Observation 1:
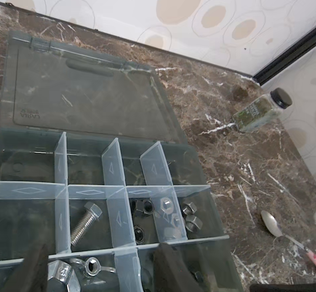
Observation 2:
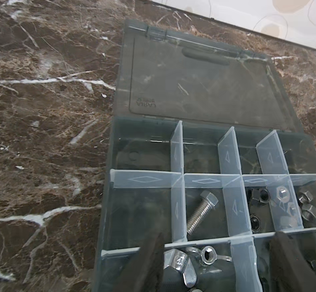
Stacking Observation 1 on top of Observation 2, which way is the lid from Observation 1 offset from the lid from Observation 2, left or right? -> Left.
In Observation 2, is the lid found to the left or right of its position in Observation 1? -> Right.
